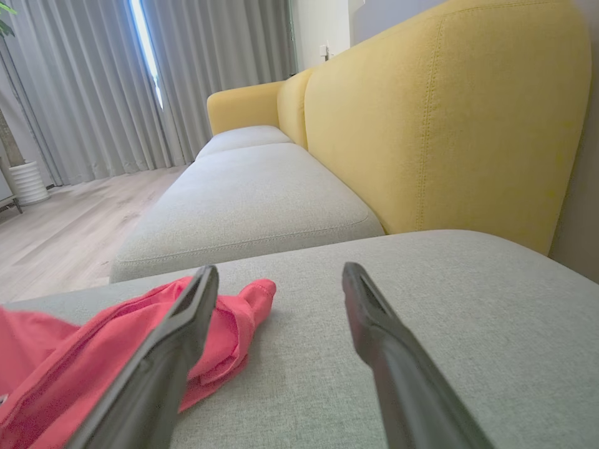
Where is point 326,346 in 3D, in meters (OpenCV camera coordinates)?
(0.021, 0.099, 0.244)

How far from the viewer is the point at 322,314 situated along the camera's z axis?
0.28 metres

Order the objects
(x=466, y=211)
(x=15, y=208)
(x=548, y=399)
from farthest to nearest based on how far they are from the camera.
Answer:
(x=15, y=208) → (x=466, y=211) → (x=548, y=399)

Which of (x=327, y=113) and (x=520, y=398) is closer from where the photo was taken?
(x=520, y=398)

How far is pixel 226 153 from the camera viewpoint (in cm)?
137.3

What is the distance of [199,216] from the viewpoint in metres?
0.64

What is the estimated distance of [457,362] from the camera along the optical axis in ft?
0.73

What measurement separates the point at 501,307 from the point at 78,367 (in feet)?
1.10

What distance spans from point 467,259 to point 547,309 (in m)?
0.10

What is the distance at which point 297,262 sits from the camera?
1.287ft

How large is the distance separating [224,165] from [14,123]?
327.2cm

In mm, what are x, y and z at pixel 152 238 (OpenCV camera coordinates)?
(-292, 27, 590)

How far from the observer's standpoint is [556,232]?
0.61m

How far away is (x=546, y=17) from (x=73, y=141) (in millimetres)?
4003

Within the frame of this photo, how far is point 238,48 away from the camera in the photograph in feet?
10.54

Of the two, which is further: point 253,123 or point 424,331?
point 253,123

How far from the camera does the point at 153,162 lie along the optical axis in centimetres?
345.2

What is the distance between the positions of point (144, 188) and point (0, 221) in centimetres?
116.1

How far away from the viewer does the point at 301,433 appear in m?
0.18

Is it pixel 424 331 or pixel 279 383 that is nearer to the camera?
pixel 279 383

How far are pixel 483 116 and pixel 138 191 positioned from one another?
2.66 m

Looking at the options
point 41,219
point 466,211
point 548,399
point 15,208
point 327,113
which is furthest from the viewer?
point 15,208

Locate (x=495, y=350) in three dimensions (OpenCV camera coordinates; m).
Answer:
(0.146, 0.094, 0.230)
